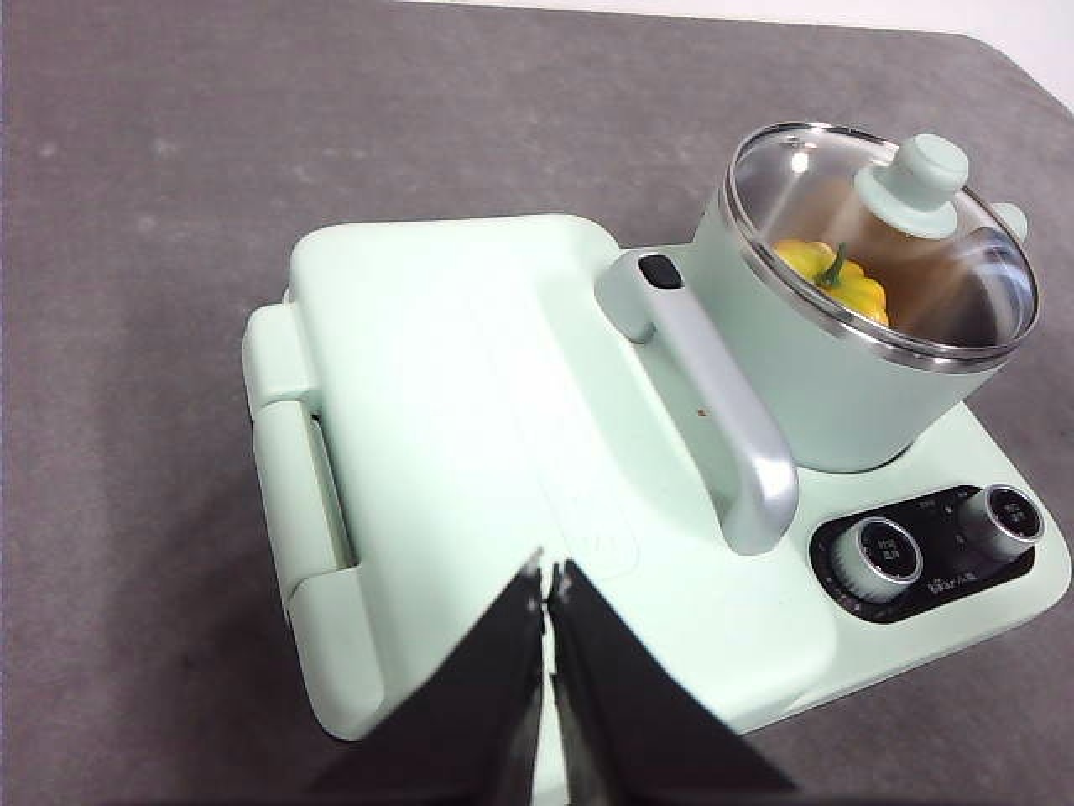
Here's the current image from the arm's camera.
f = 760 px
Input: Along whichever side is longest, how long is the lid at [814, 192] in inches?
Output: 6.1 inches
